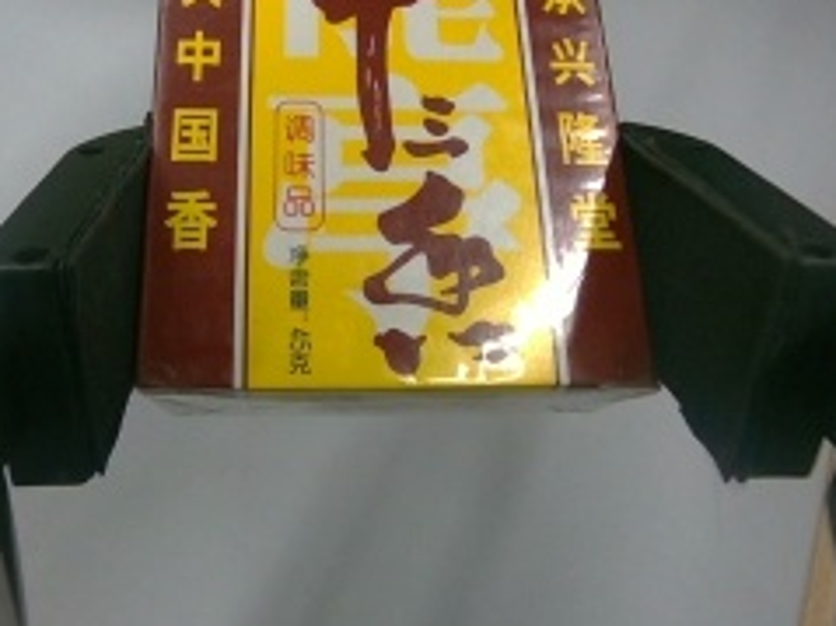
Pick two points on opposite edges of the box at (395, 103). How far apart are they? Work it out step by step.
Real size ≈ 5.4 cm
Endpoints: (155, 103), (610, 103)
Apparent size = 610 - 155 = 455 px
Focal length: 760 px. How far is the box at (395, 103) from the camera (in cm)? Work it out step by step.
Depth = focal length * real size / apparent size = 760 * 5.4 / 455 = 9.0 cm
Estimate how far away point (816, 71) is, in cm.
24.7
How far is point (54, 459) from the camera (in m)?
0.07
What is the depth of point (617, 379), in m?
0.08
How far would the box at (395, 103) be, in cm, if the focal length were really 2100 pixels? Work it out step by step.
Depth = focal length * real size / apparent size = 2100 * 5.4 / 455 = 24.9 cm
